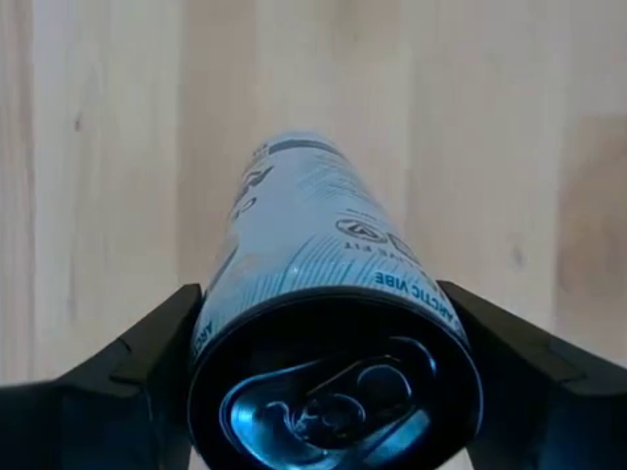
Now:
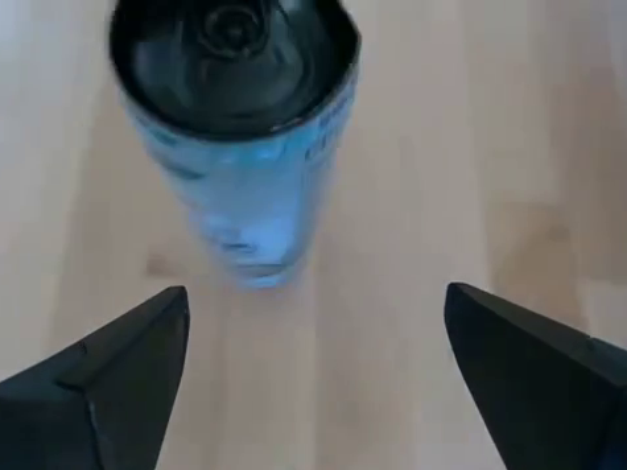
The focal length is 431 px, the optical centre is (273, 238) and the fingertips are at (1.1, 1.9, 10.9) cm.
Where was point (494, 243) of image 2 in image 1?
[568, 158]
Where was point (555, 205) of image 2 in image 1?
out of view
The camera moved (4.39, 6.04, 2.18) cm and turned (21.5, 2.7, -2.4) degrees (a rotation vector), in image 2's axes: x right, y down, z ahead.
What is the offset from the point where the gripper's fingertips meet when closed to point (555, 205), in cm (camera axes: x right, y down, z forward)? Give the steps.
In image 1: out of view, so can't triangulate
Depth ~ 24.9 cm
Right of the camera ~ 16.5 cm
Down from the camera ~ -1.9 cm
Offset = (right, down, depth) - fingertips = (16.5, -1.9, 24.9) - (1.1, 1.9, 10.9) = (15.4, -3.8, 14.0) cm
Between the fingers? no
